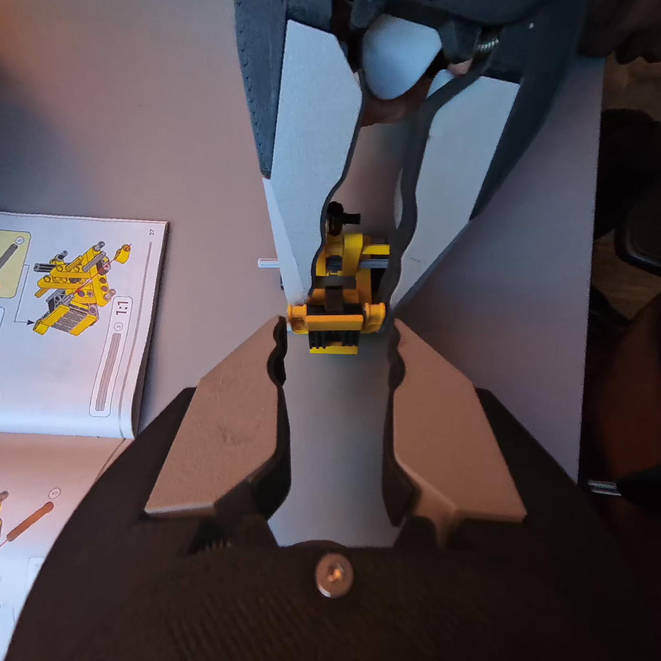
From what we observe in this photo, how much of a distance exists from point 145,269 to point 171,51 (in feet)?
0.47

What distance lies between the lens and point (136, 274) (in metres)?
0.18

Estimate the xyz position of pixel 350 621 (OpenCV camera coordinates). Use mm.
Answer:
(3, 41, 42)

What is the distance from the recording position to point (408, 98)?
13.9cm

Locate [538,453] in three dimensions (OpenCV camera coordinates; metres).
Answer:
(0.048, 0.029, 0.071)

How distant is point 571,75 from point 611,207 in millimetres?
543

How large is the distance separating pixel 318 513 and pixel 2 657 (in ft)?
0.46

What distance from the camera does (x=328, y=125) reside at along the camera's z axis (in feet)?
0.35

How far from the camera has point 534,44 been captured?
9.7 cm

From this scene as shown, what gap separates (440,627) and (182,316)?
176 millimetres

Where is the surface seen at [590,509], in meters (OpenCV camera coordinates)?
(0.051, 0.035, 0.059)

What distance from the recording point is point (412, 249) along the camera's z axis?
0.13m

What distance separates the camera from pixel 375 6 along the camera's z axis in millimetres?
91

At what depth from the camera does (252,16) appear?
93 mm

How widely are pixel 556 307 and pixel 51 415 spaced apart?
0.28 m

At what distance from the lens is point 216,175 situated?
7.82 inches

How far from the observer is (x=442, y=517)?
6.1cm

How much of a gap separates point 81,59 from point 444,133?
0.24 metres
